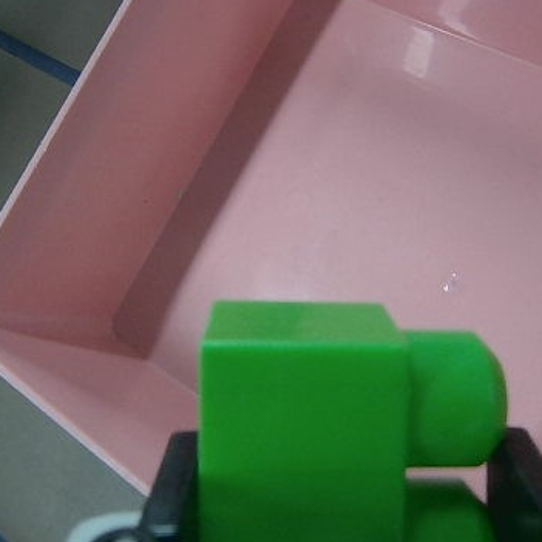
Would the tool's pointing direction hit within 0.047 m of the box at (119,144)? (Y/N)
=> N
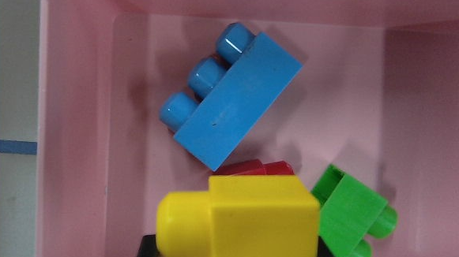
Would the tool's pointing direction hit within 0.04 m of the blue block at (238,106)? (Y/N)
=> N
